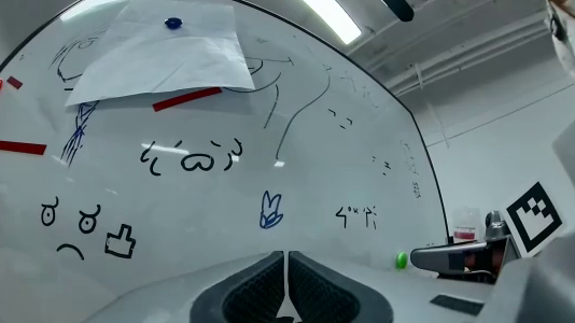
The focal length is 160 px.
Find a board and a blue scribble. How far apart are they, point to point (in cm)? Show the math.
Board: at (282, 176), depth ≈ 17.7 cm
Blue scribble: at (270, 218), depth ≈ 15.4 cm
Offset in the image plane ≈ 4.2 cm
Depth offset = 17.7 − 15.4 = 2.3 cm
Total distance = √(offset in the image plane² + depth offset²) = √(4.2² + 2.3²) = 4.8 cm
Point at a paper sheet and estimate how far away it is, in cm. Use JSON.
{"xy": [212, 65], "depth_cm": 18.6}
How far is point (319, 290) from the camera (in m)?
0.07
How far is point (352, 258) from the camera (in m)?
0.18
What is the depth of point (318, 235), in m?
0.17
